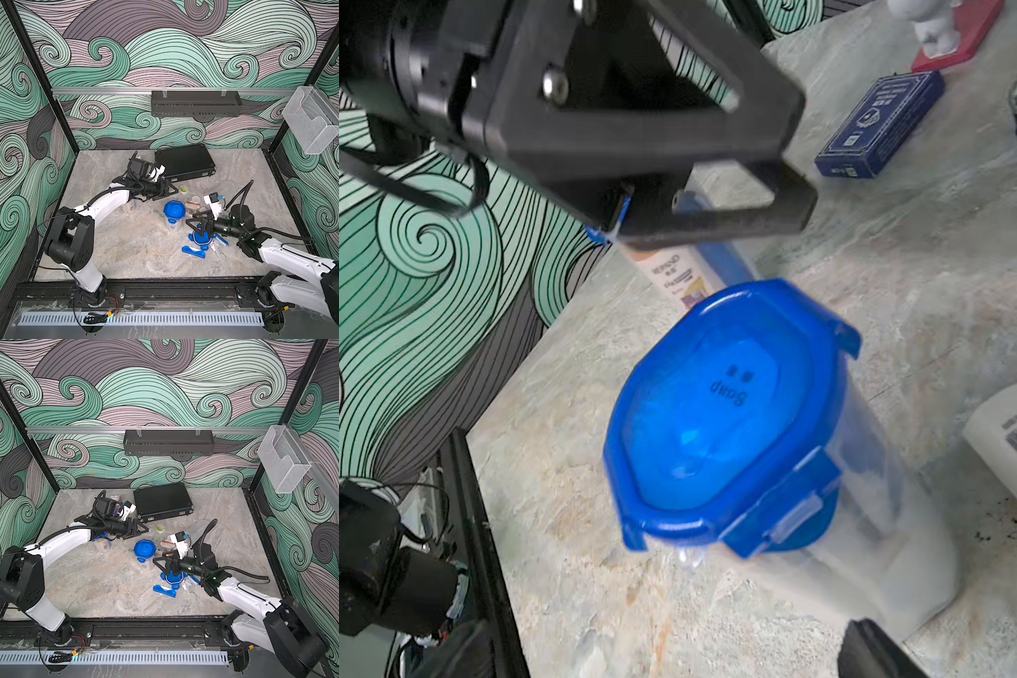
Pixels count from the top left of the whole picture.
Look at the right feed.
Where is the dark-blue card box located at (878, 122) relative to my fingertips, in my own frame in mm?
right by 180 millimeters, up by 90 millimeters, forward by 372 millimeters

